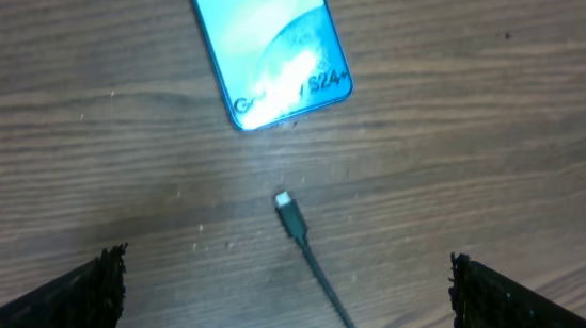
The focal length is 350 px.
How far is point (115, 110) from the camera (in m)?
0.186
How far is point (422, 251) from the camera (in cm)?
22.3
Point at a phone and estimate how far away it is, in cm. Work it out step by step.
Location: (276, 54)
Edge pixels: (209, 48), (328, 10)
Size in the image = sqrt((328 - 209)^2 + (48 - 10)^2) = 125 px
Actual size ≈ 7.3 cm
Depth = focal length * actual size / size in the image = 350 * 7.3 / 125 = 20.4 cm
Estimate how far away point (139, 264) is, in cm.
18.6
